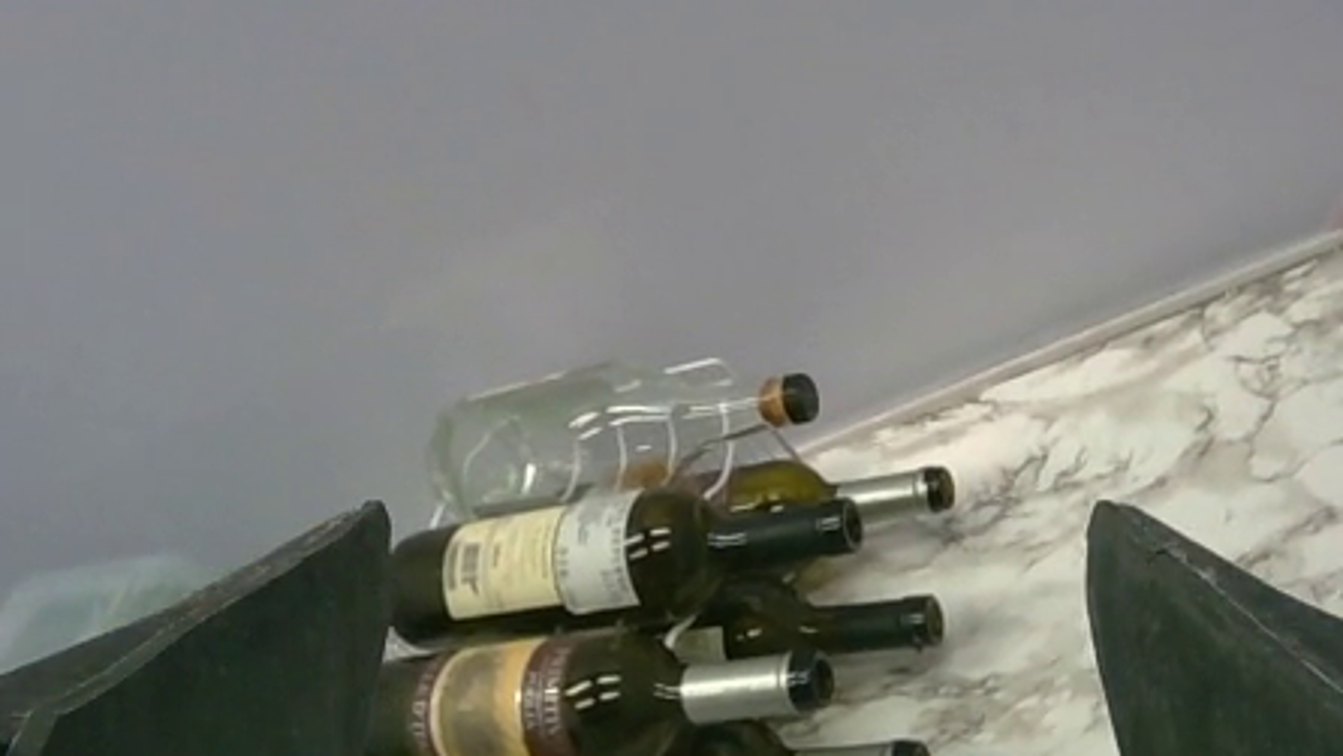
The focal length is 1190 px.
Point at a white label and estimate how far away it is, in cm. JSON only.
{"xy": [594, 567], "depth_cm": 62.7}
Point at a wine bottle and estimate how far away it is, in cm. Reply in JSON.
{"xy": [594, 706], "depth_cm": 56.2}
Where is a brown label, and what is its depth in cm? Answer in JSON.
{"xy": [474, 721], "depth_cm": 58.6}
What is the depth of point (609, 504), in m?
0.64
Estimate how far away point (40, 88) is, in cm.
66.5
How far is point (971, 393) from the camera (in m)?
0.82
